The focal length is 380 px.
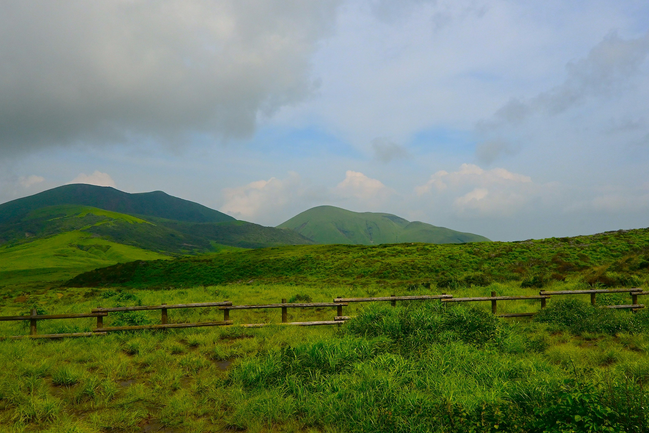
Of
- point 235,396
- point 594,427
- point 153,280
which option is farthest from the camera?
point 153,280

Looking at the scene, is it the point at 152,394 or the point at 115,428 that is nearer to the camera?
the point at 115,428

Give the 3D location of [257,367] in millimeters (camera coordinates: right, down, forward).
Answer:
(-1673, 3758, 9490)

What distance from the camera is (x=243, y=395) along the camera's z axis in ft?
27.5

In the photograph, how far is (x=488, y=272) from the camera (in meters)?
36.6

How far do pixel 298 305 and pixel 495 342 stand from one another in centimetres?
698

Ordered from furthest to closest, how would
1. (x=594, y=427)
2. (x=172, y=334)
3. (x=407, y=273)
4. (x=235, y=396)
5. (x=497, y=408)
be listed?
(x=407, y=273)
(x=172, y=334)
(x=235, y=396)
(x=497, y=408)
(x=594, y=427)

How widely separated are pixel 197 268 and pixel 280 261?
1167cm

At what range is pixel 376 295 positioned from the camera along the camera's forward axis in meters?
23.2

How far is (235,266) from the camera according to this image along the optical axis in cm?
5206

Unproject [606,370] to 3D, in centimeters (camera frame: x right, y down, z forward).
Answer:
(584, 320, 784)

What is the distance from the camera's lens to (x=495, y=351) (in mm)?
10281

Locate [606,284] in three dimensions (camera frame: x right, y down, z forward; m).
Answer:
(17.73, 4.33, 23.78)

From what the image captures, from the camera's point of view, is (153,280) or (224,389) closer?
(224,389)

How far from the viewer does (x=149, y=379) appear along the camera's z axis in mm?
9731

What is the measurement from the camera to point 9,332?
46.1ft

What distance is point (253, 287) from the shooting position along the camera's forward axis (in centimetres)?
3096

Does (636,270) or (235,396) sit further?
(636,270)

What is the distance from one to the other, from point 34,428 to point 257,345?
5.92 metres

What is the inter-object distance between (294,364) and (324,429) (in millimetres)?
2676

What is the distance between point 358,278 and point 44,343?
29071mm

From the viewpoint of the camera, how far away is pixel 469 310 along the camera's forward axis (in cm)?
1380

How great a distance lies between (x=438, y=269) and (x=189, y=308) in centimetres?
2850
